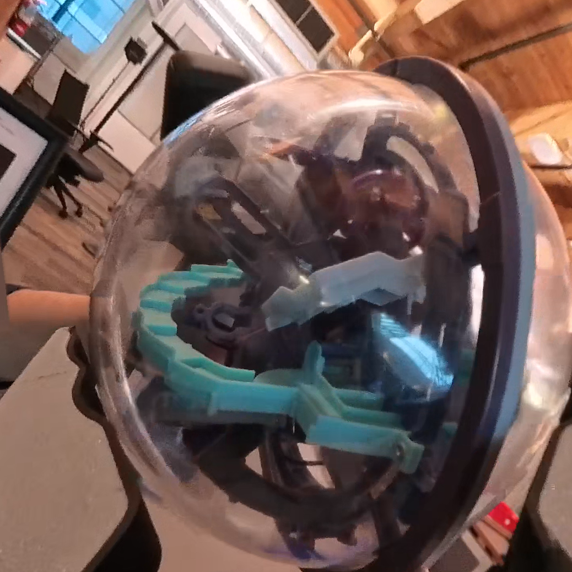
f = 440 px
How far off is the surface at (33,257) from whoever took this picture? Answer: 3218mm
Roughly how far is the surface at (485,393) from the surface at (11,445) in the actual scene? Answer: 89mm
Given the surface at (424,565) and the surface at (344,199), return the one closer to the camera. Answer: the surface at (424,565)
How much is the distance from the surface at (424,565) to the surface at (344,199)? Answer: 87mm
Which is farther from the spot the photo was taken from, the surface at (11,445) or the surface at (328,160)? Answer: the surface at (328,160)
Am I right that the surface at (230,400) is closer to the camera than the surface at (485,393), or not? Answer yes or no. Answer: no
